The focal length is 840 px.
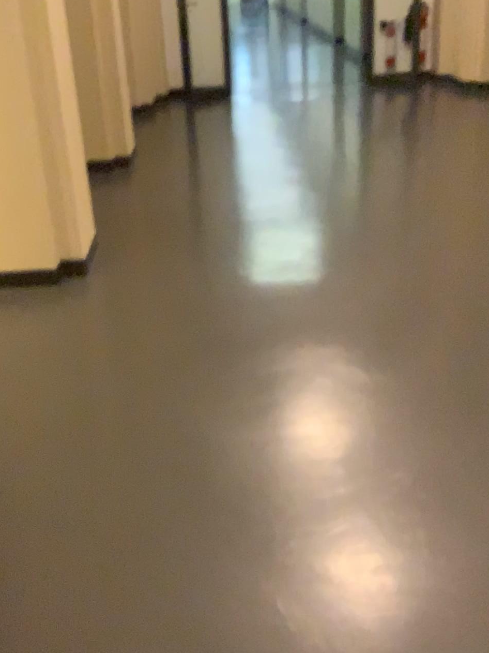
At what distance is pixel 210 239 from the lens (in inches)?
191

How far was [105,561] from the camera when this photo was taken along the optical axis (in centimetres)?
219

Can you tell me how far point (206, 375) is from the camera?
3.23 m

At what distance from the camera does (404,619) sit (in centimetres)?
193

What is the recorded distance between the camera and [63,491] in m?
2.51

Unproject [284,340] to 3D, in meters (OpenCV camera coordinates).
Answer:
(0.16, 0.06, 3.50)

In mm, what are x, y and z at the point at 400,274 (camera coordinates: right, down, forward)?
(765, -253, 4170)

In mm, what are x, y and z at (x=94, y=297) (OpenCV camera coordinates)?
(-742, -141, 4117)

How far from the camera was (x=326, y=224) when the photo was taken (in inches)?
196

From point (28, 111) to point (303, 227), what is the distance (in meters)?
1.71

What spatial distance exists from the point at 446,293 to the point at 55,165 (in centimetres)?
200

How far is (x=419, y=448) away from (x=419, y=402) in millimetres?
312

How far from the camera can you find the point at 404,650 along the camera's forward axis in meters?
1.84

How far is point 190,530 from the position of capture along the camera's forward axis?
2.30m

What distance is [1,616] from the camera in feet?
6.56

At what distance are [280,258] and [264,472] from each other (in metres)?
2.11
